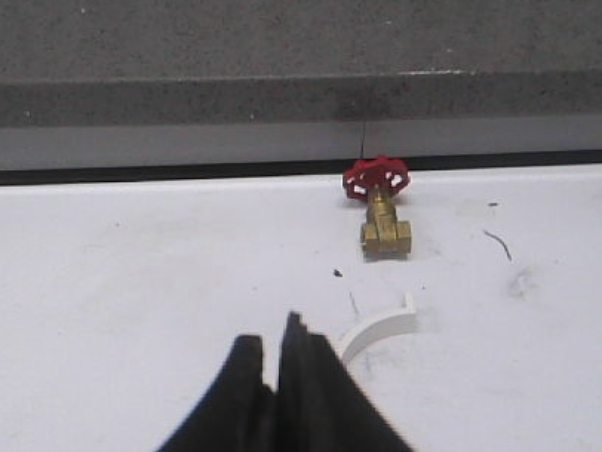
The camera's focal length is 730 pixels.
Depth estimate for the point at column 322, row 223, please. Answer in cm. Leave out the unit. 55.7
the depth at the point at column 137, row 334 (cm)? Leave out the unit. 47.6
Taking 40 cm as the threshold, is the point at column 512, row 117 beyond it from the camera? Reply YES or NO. YES
